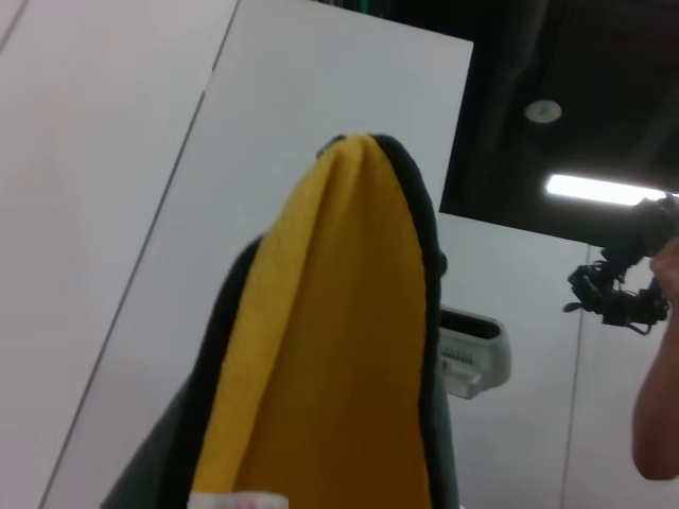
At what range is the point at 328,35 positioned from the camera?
1052 mm

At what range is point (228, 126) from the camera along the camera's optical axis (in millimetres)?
973

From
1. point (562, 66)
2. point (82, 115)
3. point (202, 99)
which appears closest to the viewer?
point (82, 115)

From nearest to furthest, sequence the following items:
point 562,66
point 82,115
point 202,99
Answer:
point 82,115 → point 202,99 → point 562,66

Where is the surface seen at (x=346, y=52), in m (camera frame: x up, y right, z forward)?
(0.330, 0.022, 1.043)

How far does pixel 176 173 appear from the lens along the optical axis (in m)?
0.930

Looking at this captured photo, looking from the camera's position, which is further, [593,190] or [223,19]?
[593,190]

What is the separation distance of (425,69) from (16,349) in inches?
28.60

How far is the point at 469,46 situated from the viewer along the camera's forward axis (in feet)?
3.542

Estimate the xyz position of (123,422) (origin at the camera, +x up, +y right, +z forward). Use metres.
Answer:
(-0.201, -0.253, 0.791)

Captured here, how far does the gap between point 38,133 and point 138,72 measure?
20.0cm

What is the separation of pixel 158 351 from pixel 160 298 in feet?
0.235

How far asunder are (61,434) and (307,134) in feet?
1.731

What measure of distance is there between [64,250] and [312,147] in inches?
15.83

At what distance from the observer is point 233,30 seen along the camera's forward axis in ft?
3.410

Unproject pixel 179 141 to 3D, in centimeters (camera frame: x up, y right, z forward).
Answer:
(16.8, -22.1, 94.0)

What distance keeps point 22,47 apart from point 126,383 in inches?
16.51

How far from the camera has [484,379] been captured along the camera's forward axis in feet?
1.508

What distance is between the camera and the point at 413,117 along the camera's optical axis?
3.293ft

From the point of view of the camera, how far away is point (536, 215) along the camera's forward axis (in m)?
4.869

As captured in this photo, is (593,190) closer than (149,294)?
No

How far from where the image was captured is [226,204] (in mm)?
918

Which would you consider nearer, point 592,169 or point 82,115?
point 82,115
